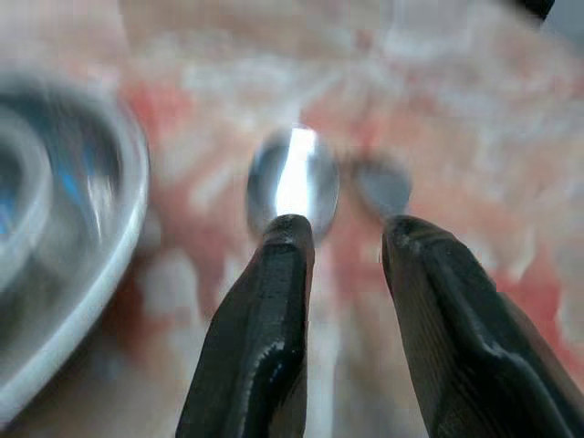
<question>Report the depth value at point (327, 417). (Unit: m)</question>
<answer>0.106</answer>
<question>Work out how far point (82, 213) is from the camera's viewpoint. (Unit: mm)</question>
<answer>118</answer>
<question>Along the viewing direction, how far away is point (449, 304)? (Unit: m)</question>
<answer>0.060</answer>
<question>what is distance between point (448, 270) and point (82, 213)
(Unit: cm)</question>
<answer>10.9</answer>
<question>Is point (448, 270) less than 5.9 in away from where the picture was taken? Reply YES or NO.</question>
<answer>YES</answer>
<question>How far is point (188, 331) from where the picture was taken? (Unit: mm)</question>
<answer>121</answer>
